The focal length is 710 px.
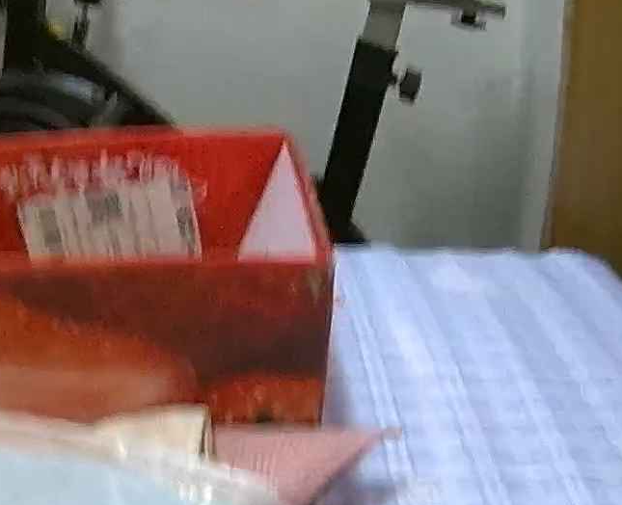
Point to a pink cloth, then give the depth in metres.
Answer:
(289,458), 0.334 metres

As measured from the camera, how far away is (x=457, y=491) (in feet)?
1.263

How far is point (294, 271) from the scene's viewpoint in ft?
1.053

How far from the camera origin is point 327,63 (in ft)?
5.085

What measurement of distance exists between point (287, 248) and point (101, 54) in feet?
4.106

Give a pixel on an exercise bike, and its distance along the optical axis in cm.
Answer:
(366, 90), 121.1 cm

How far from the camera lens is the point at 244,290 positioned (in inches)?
12.70

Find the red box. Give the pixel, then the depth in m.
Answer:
(59, 329), 0.320 m

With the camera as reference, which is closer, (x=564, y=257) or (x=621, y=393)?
(x=621, y=393)

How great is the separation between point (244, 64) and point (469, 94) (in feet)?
1.583

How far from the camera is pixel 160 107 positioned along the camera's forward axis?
157.2 centimetres

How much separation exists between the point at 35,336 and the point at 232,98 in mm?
1319

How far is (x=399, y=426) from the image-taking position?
0.438 m

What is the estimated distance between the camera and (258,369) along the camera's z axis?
34.0cm

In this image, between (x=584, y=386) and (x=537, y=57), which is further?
(x=537, y=57)

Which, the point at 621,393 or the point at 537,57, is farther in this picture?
the point at 537,57

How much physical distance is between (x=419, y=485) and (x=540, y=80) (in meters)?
1.210

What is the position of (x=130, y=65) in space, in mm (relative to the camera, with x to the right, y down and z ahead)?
(-376, -430, 1542)

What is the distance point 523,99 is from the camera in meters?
1.496

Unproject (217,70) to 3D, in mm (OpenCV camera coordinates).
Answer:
(-187, -406, 1555)
